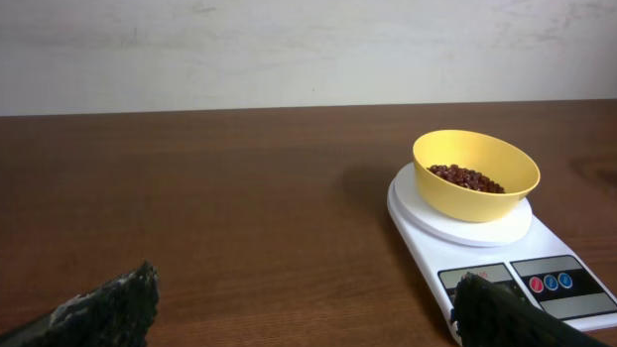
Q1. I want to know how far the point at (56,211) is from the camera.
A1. Around 35.7cm

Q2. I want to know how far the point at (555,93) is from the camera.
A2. Around 70.2cm

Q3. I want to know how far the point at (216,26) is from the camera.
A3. Around 52.5cm

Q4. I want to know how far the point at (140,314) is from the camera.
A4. Around 8.6cm

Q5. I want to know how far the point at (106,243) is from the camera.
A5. Around 32.2cm

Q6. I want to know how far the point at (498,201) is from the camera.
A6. Around 27.9cm

